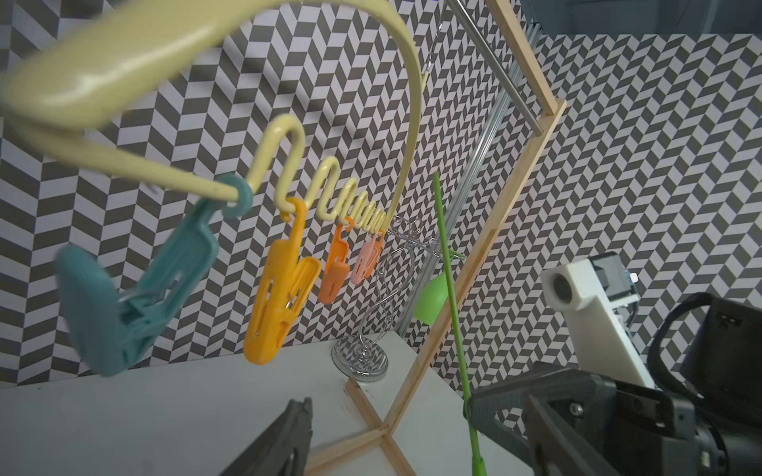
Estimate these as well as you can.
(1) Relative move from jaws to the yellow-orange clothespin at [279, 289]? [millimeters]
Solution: That's 61mm left, 14mm up and 48mm forward.
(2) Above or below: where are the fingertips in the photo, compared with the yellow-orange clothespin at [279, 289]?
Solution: The fingertips appear below the yellow-orange clothespin at [279, 289] in the photo.
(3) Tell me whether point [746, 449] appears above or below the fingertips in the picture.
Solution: In the picture, point [746, 449] is below the fingertips.
